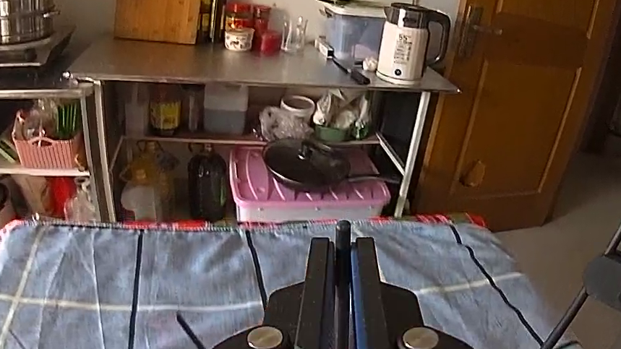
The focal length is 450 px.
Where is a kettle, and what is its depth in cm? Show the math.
Pixel: (405, 58)
Edge pixels: (409, 83), (419, 6)
Apparent size = √((419 − 409)² + (83 − 6)²) = 78 px
Physical size ≈ 24.1 cm
Depth = focal length × physical size / apparent size = 450 × 24.1 / 78 = 139.0 cm
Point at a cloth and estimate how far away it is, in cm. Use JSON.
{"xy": [55, 316], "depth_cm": 41.5}
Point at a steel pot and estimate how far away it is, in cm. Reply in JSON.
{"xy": [19, 6], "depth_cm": 102.7}
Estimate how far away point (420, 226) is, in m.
0.708
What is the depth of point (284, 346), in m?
0.076
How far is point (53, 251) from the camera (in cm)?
50.4
